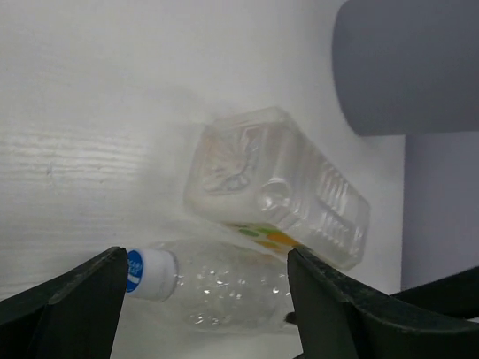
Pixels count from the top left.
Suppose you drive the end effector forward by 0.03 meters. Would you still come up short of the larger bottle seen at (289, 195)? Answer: Yes.
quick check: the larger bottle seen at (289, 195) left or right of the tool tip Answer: right
